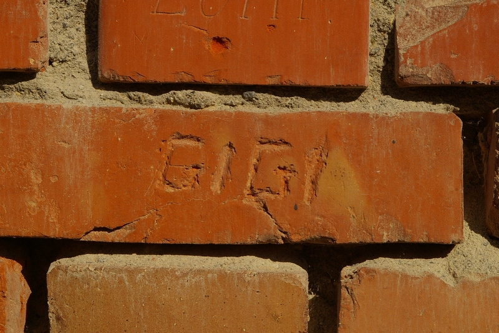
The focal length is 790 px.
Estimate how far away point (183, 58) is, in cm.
36.4
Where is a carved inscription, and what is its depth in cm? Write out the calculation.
Location: (259, 172)
Edges: (163, 162), (320, 173)
Size in pixels = sqrt((320 - 163)^2 + (173 - 162)^2) = 157 px
Actual size ≈ 7.2 cm
Distance from the camera = focal length * actual size / size in pixels = 790 * 7.2 / 157 = 36.2 cm
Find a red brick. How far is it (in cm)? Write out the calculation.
Location: (176, 294)
Edges: (49, 294), (307, 296)
Size in pixels = sqrt((307 - 49)^2 + (296 - 294)^2) = 258 px
Actual size ≈ 12.0 cm
Distance from the camera = focal length * actual size / size in pixels = 790 * 12.0 / 258 = 36.7 cm
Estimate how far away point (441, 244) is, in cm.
37.0
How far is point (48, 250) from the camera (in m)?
0.384
